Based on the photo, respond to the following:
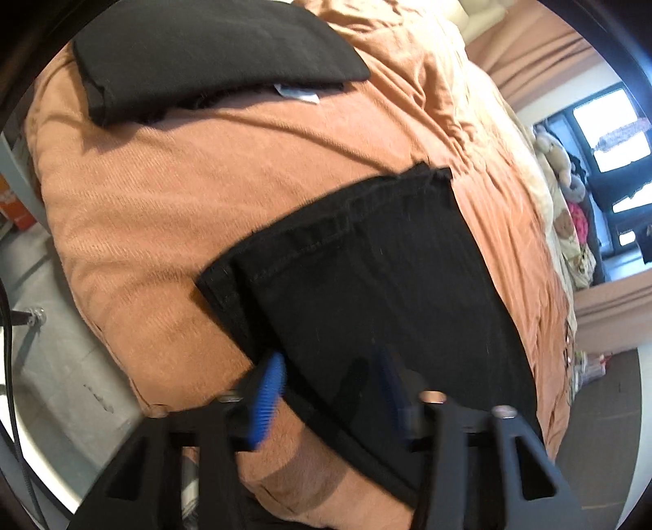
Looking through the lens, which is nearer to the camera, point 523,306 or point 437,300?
point 437,300

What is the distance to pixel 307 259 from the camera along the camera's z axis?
0.134 metres

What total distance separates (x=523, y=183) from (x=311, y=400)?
0.923m

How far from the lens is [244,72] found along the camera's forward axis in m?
0.121

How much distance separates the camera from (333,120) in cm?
19.9

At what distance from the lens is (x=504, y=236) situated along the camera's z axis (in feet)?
1.243

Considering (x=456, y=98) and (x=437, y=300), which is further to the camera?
(x=456, y=98)

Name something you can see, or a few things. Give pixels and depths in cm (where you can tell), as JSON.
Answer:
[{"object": "folded black garment", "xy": [212, 61]}, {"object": "orange blanket", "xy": [171, 212], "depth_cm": 10.3}, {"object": "black pants", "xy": [367, 277], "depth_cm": 15.4}]

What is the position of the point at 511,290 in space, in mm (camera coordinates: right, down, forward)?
(301, 12, 331)

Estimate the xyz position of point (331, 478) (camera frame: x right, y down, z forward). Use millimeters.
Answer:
(3, 110, 112)

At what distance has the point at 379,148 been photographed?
0.720 ft

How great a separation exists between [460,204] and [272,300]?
0.986 feet

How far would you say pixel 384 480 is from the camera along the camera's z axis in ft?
0.404

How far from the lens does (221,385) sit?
99 mm

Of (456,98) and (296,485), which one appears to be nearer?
(296,485)

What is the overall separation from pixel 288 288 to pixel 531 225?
657 mm

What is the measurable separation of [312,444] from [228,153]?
171 millimetres

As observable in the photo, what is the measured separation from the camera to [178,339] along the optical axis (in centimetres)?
9.5
